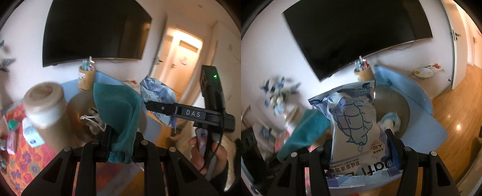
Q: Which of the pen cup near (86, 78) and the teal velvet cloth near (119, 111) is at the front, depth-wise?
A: the teal velvet cloth
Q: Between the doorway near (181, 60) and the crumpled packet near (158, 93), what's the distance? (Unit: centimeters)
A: 395.0 centimetres
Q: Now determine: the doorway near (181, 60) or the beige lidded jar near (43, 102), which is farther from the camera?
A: the doorway
